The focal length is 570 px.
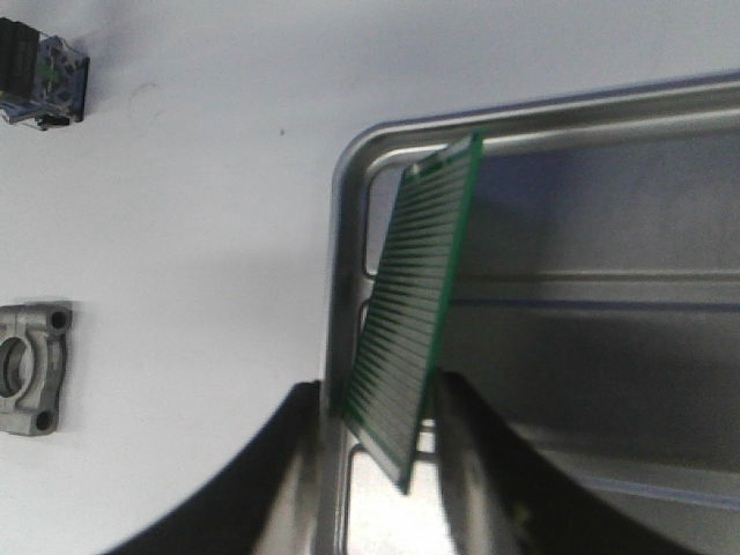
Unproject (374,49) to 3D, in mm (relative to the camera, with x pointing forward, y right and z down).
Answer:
(201, 3, -75)

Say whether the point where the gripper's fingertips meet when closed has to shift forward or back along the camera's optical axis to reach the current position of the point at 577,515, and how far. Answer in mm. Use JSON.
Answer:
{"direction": "back", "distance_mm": 49}

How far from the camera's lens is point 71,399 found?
23.8 centimetres

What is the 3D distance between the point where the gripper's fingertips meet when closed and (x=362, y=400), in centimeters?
4.0

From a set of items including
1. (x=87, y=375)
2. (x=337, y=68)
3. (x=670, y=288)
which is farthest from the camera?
(x=87, y=375)

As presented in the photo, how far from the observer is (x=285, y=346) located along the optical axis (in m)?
0.197

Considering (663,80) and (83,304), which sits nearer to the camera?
(663,80)

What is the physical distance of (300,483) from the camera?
89 millimetres

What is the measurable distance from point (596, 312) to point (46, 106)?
23.9 cm

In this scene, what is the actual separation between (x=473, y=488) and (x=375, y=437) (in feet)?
0.189

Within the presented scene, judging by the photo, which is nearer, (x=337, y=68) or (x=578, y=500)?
(x=578, y=500)

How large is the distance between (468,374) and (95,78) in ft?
0.724

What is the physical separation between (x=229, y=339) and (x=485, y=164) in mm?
109

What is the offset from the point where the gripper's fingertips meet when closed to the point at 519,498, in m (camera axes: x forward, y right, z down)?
(-0.045, 0.016, -0.003)

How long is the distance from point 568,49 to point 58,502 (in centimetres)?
25.1

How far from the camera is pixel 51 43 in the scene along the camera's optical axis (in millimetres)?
252

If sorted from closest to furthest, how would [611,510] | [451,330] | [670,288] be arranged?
[611,510]
[670,288]
[451,330]

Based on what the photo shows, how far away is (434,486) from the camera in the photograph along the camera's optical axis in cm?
16.3

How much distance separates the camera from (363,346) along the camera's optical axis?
17.0cm

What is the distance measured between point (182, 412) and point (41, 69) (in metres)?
0.160

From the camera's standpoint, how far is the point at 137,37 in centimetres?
25.9

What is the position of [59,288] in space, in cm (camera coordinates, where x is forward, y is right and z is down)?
(25.3, -13.5, 1.1)

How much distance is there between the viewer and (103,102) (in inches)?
10.29

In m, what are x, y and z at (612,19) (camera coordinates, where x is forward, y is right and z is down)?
(0.165, 0.071, -0.070)

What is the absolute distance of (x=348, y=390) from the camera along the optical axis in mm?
174

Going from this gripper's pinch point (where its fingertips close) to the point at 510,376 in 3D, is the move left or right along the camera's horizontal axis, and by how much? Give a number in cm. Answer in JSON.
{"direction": "right", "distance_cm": 3.7}

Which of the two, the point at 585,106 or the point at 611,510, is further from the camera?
the point at 585,106
